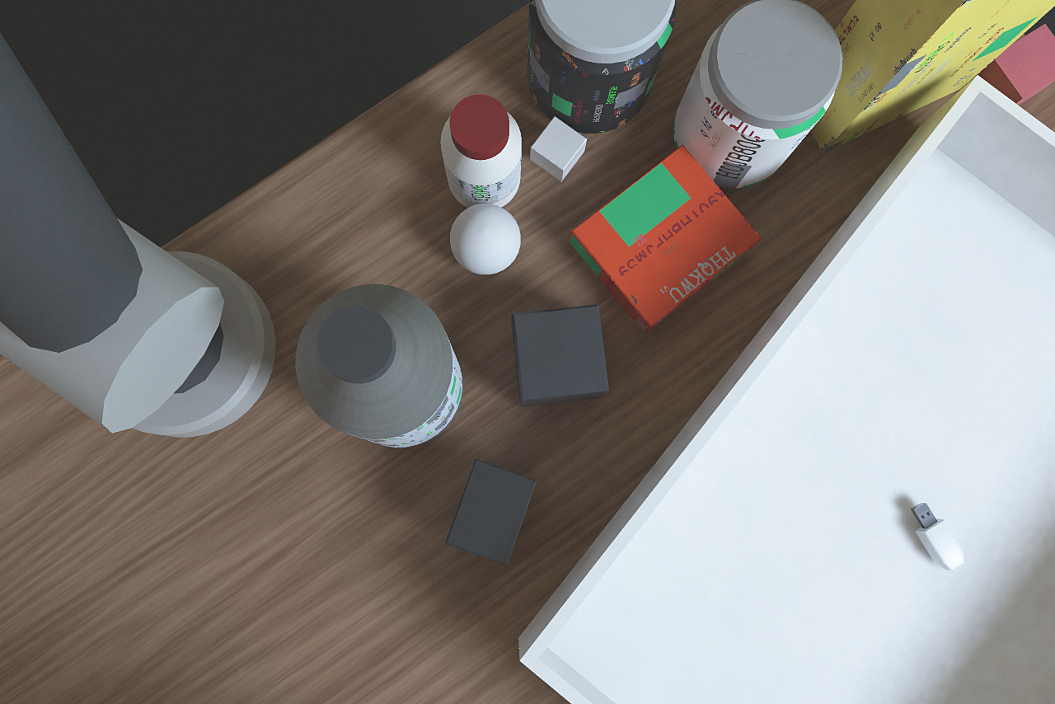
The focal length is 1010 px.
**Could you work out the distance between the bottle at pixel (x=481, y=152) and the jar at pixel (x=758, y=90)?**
About 138 mm.

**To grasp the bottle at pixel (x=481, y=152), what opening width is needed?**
About 41 mm.

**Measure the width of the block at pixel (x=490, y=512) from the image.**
About 34 mm.

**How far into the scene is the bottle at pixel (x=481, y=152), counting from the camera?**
About 506 mm.

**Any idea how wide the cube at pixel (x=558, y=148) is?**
About 25 mm.

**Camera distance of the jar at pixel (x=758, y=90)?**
About 490 mm.

